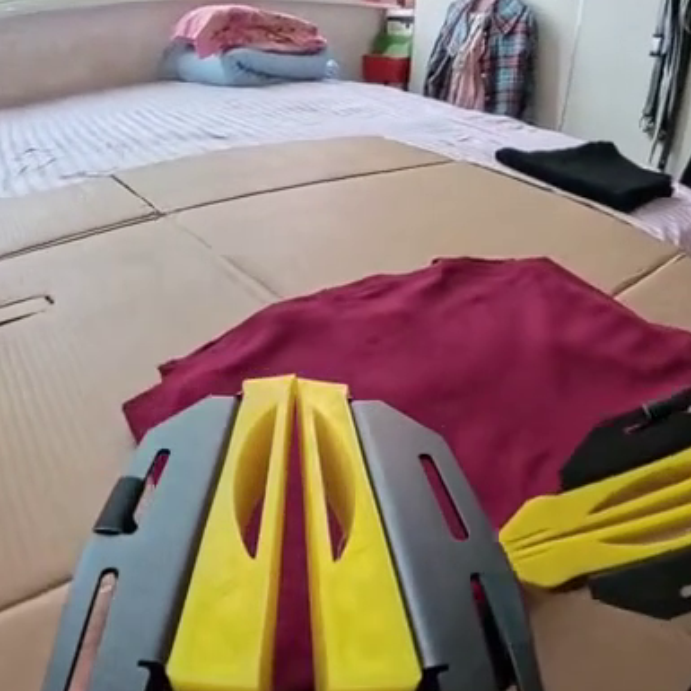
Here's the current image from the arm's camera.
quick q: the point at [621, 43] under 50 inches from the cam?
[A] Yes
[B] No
B
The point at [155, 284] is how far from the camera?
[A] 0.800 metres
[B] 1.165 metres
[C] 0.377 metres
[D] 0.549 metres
A
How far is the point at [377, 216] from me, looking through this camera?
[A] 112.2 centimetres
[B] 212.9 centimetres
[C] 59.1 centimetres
A
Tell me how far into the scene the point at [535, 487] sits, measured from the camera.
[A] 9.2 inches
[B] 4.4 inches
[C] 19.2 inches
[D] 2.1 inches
C
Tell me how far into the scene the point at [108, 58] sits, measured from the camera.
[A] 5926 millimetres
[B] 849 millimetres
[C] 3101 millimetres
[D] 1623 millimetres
C
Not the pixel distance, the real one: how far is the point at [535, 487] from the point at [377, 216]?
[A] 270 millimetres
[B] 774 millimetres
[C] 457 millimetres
B
